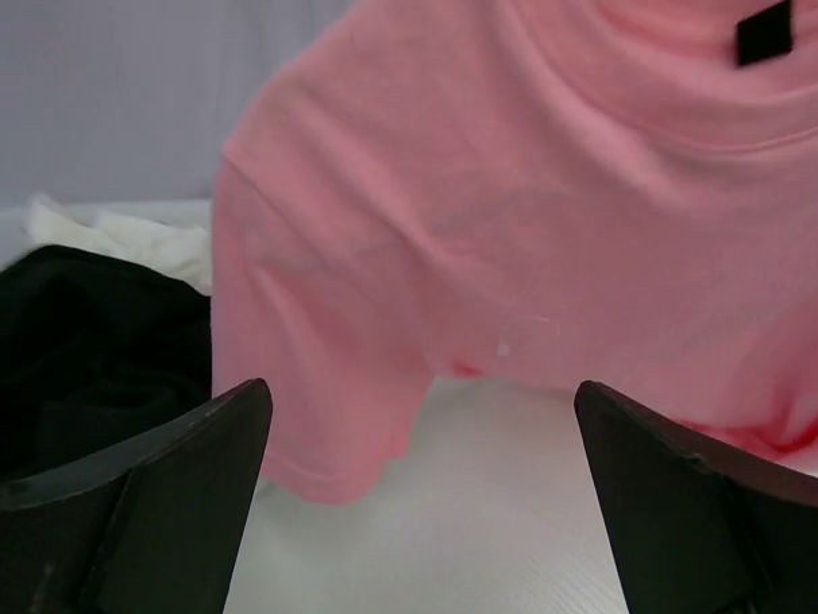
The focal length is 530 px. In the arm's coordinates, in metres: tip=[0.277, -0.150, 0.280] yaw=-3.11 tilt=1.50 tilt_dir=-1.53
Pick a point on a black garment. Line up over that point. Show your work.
Black garment: at (105, 336)
Going straight down, the gripper lands at: (460, 583)
Offset right in the picture ≈ -0.227 m
Offset up in the picture ≈ 0.124 m
Picture right, in the arm's axes = (cos(yaw), sin(yaw)) = (cos(-3.11), sin(-3.11)) = (-1.000, -0.032)
Picture up, in the arm's axes = (-sin(yaw), cos(yaw)) = (0.032, -1.000)
Move = offset right * picture right + offset up * picture up = -0.227 * (-1.000, -0.032) + 0.124 * (0.032, -1.000) = (0.231, -0.117) m
New position = tip + move = (0.277, -0.150) + (0.231, -0.117) = (0.508, -0.267) m
Distance to move = sqrt(0.231^2 + (-0.117)^2) = 0.259 m
Lined up before the move (within 0.02 m)? 0.259 >= 0.02, so no
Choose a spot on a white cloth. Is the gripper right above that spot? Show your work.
White cloth: at (176, 253)
Going straight down, the gripper lands at: (460, 583)
Offset right in the picture ≈ -0.219 m
Offset up in the picture ≈ 0.220 m
Picture right, in the arm's axes = (cos(yaw), sin(yaw)) = (cos(-3.11), sin(-3.11)) = (-1.000, -0.032)
Picture up, in the arm's axes = (-sin(yaw), cos(yaw)) = (0.032, -1.000)
Move = offset right * picture right + offset up * picture up = -0.219 * (-1.000, -0.032) + 0.220 * (0.032, -1.000) = (0.226, -0.213) m
New position = tip + move = (0.277, -0.150) + (0.226, -0.213) = (0.503, -0.363) m
Distance to move = sqrt(0.226^2 + (-0.213)^2) = 0.311 m
Lined up (within 0.02 m)? 0.311 >= 0.02, so no
